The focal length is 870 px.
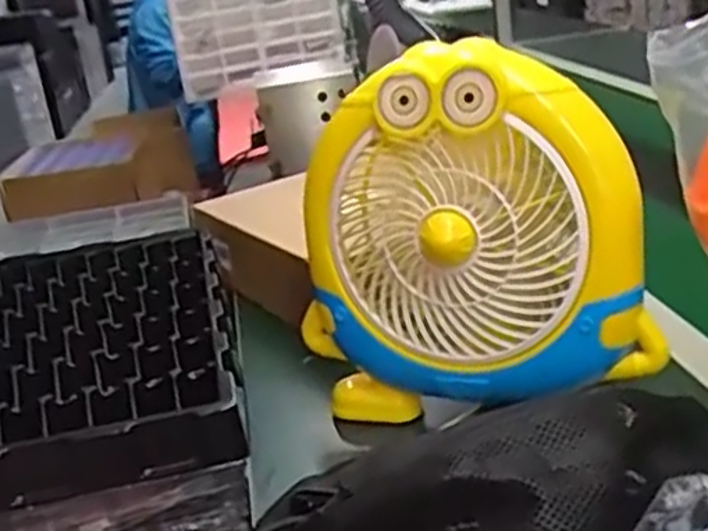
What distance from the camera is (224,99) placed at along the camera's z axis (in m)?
2.56

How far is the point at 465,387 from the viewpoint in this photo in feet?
2.02

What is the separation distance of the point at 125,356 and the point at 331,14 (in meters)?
1.75

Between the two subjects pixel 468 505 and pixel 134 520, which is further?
pixel 134 520

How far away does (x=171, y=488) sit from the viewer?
624mm

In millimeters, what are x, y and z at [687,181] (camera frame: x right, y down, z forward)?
(208, -52, 536)

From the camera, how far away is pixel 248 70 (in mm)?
2421

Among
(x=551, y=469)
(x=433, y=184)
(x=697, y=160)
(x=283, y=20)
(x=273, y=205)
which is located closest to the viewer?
(x=551, y=469)

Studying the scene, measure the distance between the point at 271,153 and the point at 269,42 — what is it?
1048 millimetres

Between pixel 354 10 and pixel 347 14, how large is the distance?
23 mm

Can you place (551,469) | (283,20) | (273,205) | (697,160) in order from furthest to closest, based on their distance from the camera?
(283,20)
(273,205)
(697,160)
(551,469)

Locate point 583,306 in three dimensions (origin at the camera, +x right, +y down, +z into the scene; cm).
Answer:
(15.2, 2.7, 57.2)

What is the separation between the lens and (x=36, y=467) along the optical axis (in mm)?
545

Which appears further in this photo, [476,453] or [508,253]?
[508,253]

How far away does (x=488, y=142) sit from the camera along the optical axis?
56.8 centimetres

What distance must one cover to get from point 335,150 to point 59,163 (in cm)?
172.0

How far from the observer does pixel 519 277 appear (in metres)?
0.58

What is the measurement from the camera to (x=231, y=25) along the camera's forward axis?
89.63 inches

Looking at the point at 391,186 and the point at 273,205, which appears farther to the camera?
the point at 273,205

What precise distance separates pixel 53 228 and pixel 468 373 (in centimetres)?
72.6

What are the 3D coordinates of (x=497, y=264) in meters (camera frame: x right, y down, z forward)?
(0.096, 0.000, 0.578)

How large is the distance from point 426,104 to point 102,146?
6.577ft

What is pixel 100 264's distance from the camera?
0.94 meters
